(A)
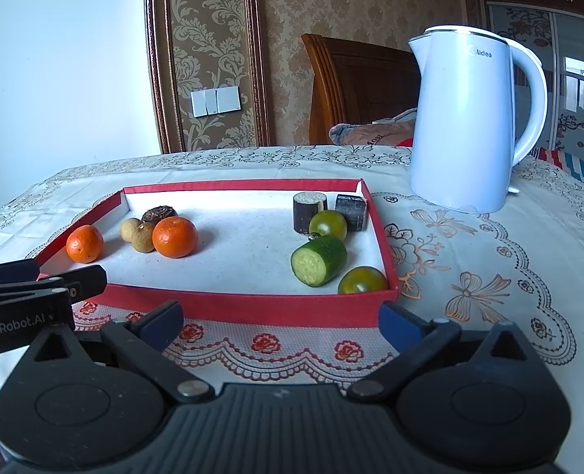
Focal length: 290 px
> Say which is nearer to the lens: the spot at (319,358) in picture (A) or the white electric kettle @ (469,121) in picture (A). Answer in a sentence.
Measured from the camera, the closer of the spot at (319,358) in picture (A) and the white electric kettle @ (469,121) in picture (A) is the spot at (319,358) in picture (A).
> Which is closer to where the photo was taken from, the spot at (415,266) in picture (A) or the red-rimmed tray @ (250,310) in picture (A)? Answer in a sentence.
Checking the spot at (415,266) in picture (A) against the red-rimmed tray @ (250,310) in picture (A), the one with less depth is the red-rimmed tray @ (250,310) in picture (A).
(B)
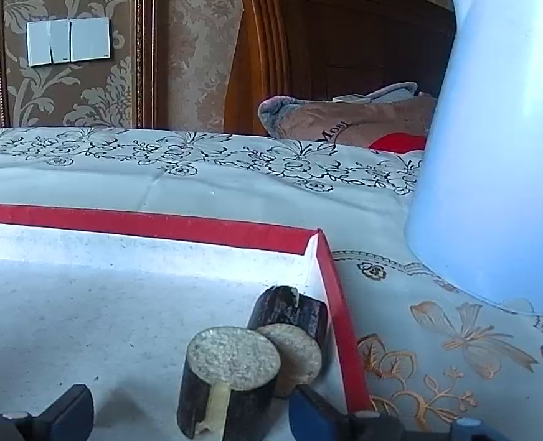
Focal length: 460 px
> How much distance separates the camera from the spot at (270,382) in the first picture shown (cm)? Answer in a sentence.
Relative to the camera, the spot at (270,382) in the first picture shown sits at a depth of 15.5 centimetres.
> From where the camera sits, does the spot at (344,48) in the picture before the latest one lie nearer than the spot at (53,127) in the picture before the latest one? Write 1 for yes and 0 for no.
0
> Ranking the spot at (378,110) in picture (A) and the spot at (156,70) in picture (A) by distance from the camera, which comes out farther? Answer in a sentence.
As for the spot at (378,110) in picture (A) and the spot at (156,70) in picture (A), the farther away is the spot at (378,110) in picture (A).
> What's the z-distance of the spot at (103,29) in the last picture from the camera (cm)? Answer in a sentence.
The camera sees the spot at (103,29) in the last picture at a depth of 84.4 centimetres.
